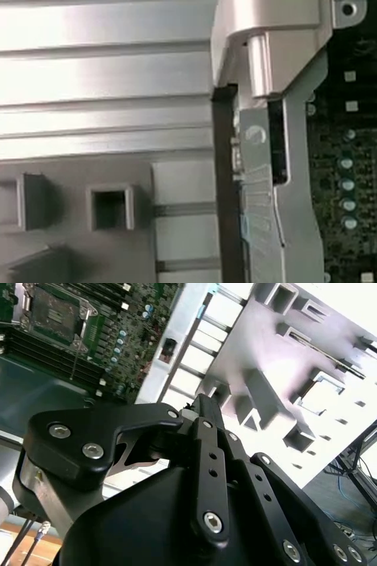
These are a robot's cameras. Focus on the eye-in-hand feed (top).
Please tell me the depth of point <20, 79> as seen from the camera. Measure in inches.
15in.
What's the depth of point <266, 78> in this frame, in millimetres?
222mm.
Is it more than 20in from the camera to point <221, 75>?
No.
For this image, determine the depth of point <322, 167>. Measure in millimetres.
361mm.
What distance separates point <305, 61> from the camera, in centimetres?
22cm.
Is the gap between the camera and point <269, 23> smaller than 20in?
Yes.
